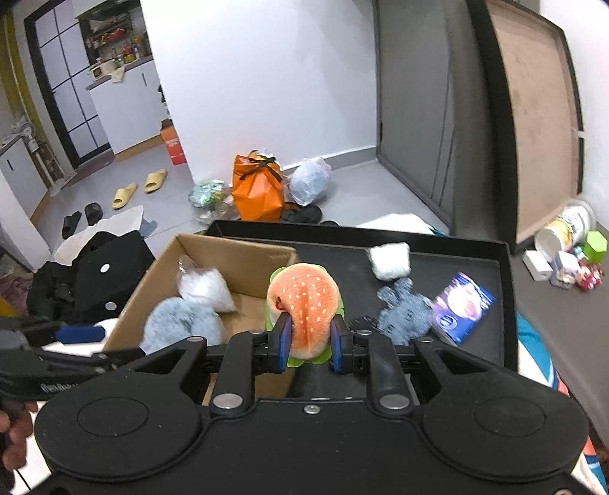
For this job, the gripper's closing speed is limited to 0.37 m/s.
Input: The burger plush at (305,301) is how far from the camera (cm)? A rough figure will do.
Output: The burger plush at (305,301) appears at a camera distance of 14 centimeters.
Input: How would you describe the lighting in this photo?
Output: The scene is brightly and fairly evenly lit.
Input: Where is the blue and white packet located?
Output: The blue and white packet is in the black tray.
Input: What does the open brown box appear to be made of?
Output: Cardboard
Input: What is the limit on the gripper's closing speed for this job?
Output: 0.37 m/s
